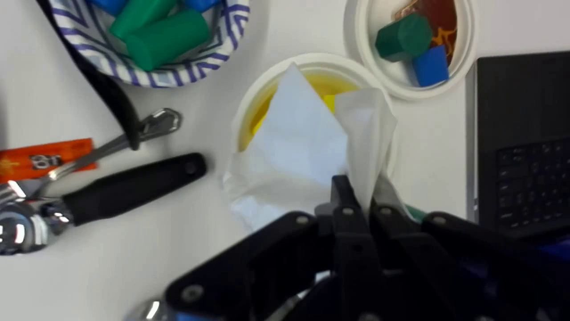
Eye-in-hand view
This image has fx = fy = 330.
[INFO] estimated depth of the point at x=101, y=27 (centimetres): 27.7
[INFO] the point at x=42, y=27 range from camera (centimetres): 27.5
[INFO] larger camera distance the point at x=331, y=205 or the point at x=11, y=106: point at x=11, y=106
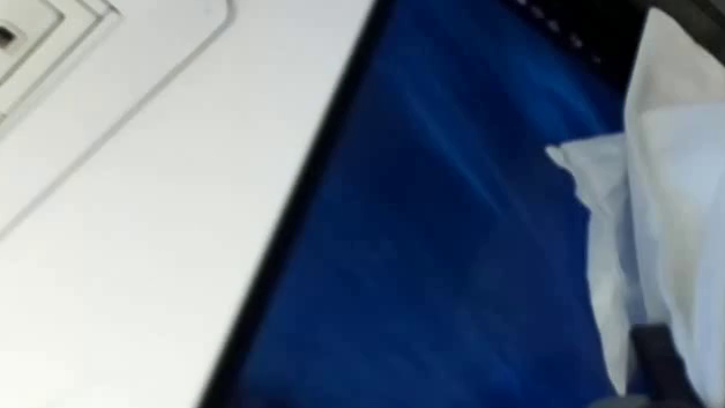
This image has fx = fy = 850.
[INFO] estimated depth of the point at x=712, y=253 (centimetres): 14.6
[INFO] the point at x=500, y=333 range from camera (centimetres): 17.8
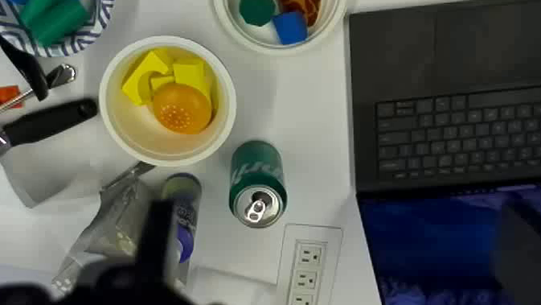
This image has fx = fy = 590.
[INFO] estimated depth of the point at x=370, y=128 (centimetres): 73.8
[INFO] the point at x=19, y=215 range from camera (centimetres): 76.7
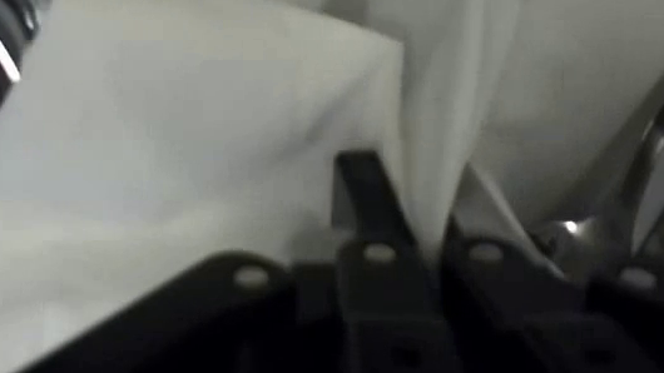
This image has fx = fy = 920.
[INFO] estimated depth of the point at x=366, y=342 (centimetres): 10.2
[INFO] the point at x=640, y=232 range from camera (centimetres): 22.1
